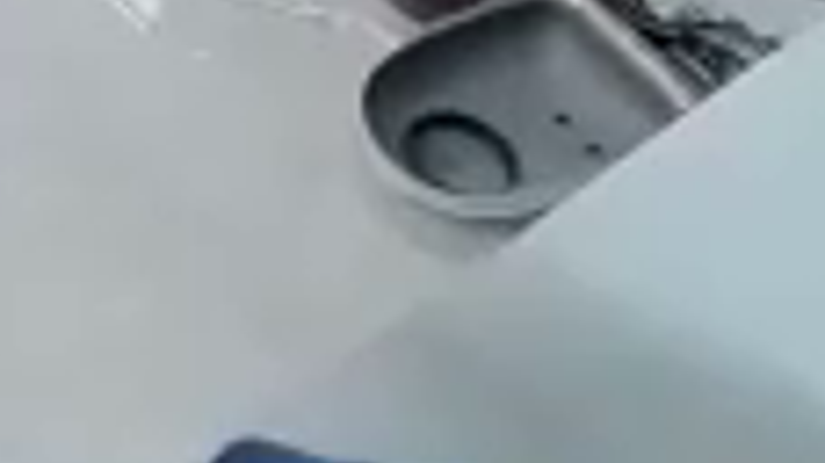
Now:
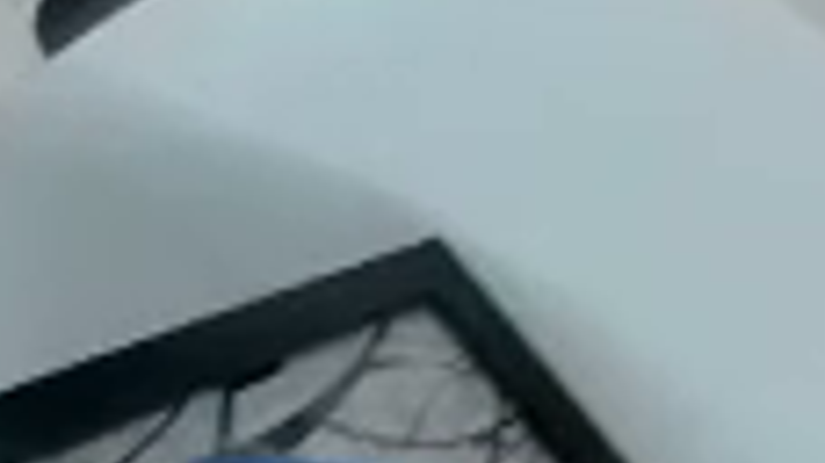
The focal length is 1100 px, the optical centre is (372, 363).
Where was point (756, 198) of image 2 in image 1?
out of view
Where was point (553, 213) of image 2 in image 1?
out of view
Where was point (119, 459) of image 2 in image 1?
out of view
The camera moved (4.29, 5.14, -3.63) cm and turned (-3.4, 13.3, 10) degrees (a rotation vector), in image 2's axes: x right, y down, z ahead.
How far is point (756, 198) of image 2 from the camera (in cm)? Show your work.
Match in image 1: out of view, so can't triangulate
Depth by eye ≈ 37.1 cm
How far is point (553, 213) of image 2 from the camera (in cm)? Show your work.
Match in image 1: out of view, so can't triangulate
Depth by eye ≈ 31.9 cm
